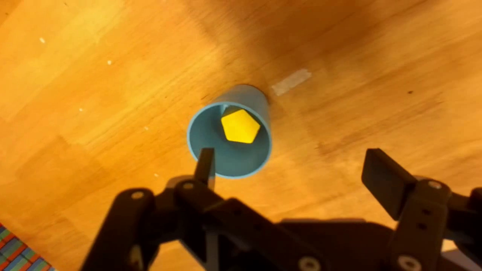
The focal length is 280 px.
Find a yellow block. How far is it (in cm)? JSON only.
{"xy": [241, 126], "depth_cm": 28.5}
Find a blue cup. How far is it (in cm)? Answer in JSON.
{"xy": [240, 157], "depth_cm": 28.9}
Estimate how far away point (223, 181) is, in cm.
40.7
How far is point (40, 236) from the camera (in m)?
0.532
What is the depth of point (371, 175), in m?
0.152
